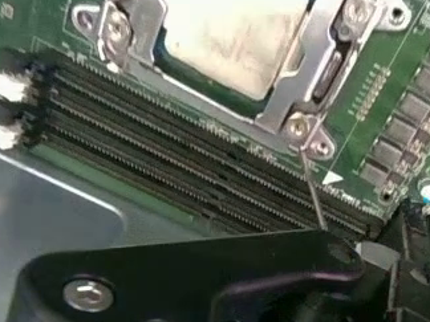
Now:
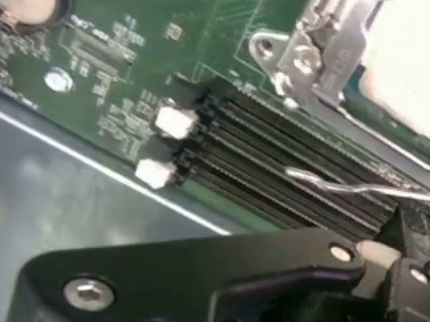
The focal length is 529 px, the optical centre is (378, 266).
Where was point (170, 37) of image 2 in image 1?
[5, 16]
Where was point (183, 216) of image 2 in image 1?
[46, 181]
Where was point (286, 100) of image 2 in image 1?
[109, 65]
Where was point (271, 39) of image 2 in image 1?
[88, 11]
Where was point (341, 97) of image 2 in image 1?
[153, 58]
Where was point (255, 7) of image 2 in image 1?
out of view
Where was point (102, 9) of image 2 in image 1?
out of view
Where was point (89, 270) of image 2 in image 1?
on the gripper
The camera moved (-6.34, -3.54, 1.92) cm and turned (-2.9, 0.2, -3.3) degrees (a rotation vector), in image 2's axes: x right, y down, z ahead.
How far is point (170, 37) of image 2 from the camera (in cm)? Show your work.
In image 1: (5, 16)
Lens distortion: too large to triangulate
Depth ~ 15.9 cm
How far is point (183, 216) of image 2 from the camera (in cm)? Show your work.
In image 1: (46, 181)
Lens distortion: too large to triangulate
Depth ~ 18.7 cm
